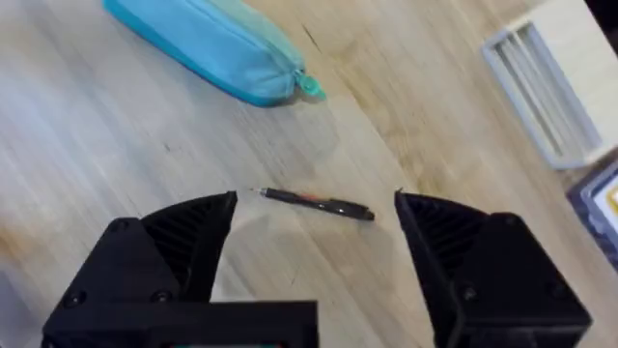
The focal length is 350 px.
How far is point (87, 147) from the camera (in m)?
0.38
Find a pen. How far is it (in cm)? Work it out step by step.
Pixel: (317, 204)
Endpoints: (260, 188), (374, 215)
Apparent span = √((374 - 260)² + (215 - 188)²) = 117 px
Physical span ≈ 13.3 cm
Distance = focal length · physical span / apparent span = 350 · 13.3 / 117 = 39.8 cm
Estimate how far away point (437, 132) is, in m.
0.44
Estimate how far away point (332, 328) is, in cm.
39.7
